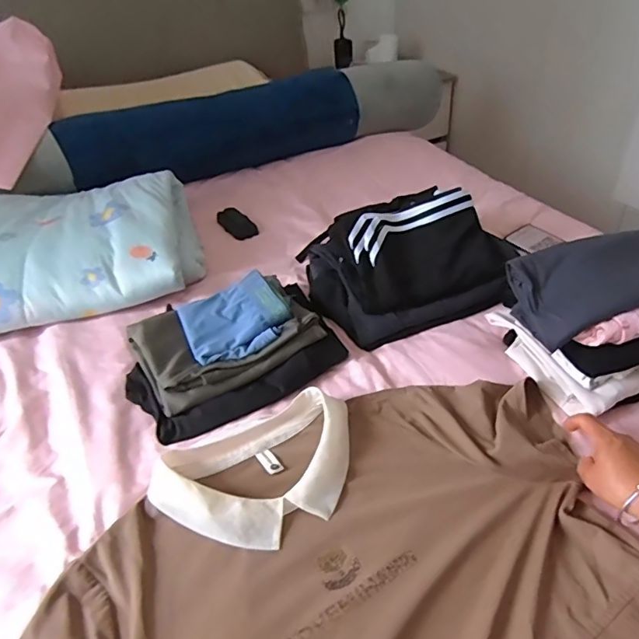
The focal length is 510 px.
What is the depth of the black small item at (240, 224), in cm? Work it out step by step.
Edges: (221, 210), (252, 237)
Physical span ≈ 8.7 cm
Span in the image = √((252 − 221)² + (237 − 210)²) = 41 px
Distance = focal length × physical span / span in the image = 510 × 8.7 / 41 = 108.2 cm
